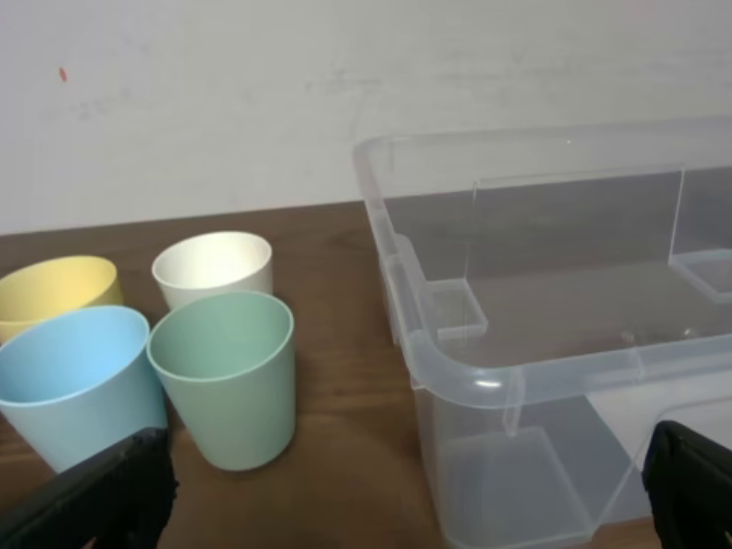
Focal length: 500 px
Q: Would you say the spot at pixel (x=436, y=433) or the spot at pixel (x=269, y=224) is farther from the camera?
A: the spot at pixel (x=269, y=224)
Q: Would the spot at pixel (x=223, y=32) be farther from the viewpoint than the spot at pixel (x=110, y=311)?
A: yep
Q: Distance from camera to the spot at pixel (x=708, y=90): does it exceed 800 millimetres?
A: nope
Q: Can you tell if the spot at pixel (x=363, y=253) is more than 700 millimetres away from the camera?
A: nope
Q: If I'm looking through this camera, how far away is the spot at pixel (x=409, y=173)?
A: around 384 millimetres
